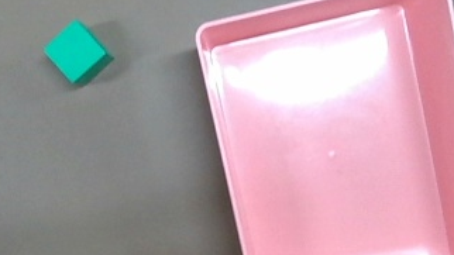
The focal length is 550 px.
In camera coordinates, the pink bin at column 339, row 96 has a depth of 61 centimeters.
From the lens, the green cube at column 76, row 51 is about 58 centimeters away.
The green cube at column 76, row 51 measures 6 centimeters across.
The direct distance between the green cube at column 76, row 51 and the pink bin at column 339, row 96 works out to 29 centimeters.
